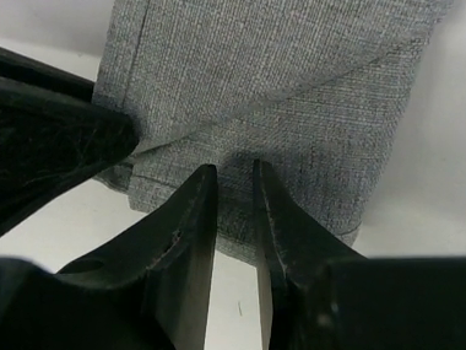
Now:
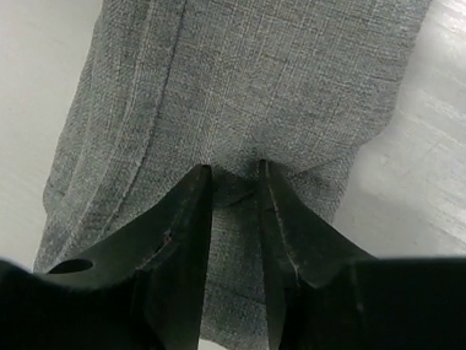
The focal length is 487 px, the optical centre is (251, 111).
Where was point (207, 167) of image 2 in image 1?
on the gripper
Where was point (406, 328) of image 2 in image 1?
on the gripper
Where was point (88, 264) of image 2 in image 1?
on the gripper
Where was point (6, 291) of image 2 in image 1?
on the gripper
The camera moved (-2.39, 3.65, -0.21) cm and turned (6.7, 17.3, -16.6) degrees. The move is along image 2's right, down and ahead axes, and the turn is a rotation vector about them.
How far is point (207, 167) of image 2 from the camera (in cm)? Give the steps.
Same point in image 1: it moves with the camera, so can't triangulate
Depth by eye ≈ 13.9 cm
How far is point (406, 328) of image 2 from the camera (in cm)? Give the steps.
Same point in image 1: it moves with the camera, so can't triangulate
Depth by eye ≈ 3.1 cm
